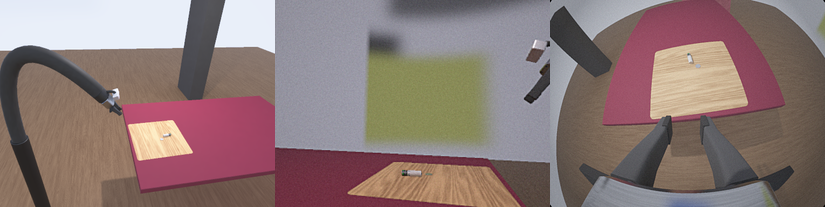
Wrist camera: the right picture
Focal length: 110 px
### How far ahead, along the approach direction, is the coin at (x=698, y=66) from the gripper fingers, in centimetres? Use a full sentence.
In the gripper's forward direction, the gap from the tips to the coin at (x=698, y=66) measures 29.8cm.

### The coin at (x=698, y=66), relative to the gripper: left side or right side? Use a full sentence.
Relative to the gripper, the coin at (x=698, y=66) is on the right.

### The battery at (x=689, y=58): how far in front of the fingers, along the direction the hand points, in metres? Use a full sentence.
The gripper's remaining advance to be level with the battery at (x=689, y=58) is 0.312m.

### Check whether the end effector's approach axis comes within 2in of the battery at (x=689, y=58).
No

